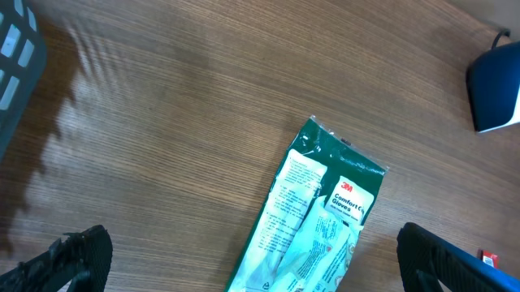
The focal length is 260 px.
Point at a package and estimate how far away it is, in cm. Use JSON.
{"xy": [295, 258], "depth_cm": 28.2}
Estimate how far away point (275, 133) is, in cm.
31.4
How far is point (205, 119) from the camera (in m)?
0.291
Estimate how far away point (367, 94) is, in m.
0.353
